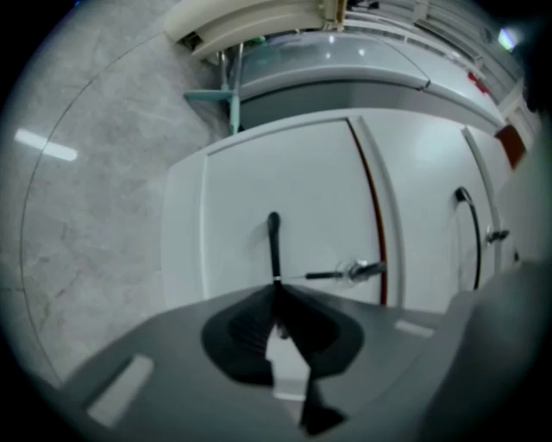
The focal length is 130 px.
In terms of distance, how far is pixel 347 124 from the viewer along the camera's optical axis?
105 mm

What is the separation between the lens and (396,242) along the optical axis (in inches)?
3.13

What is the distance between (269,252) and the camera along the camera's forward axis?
10.7cm

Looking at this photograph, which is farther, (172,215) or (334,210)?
(172,215)

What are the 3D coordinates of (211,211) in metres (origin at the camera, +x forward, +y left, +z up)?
(0.129, 0.069, 0.008)

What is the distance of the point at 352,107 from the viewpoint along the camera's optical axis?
1.019 ft

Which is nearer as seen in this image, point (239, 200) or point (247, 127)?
point (239, 200)

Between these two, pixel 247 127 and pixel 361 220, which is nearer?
pixel 361 220

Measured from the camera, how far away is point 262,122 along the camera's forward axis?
1.255 ft

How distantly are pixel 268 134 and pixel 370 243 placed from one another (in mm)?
143

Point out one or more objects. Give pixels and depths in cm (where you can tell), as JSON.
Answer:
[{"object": "black handle", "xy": [274, 242], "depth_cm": 9.9}, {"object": "desk drawer", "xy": [241, 190], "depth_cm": 12.3}, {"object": "key", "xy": [357, 269]}]

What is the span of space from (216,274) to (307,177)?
0.412 feet

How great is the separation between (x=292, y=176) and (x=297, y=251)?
64 millimetres

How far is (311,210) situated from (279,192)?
32mm

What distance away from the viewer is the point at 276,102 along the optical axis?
307 millimetres

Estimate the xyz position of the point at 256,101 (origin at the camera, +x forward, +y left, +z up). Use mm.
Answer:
(298, 60, 344)

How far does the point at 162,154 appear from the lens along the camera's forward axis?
0.15 metres

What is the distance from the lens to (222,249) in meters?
0.12
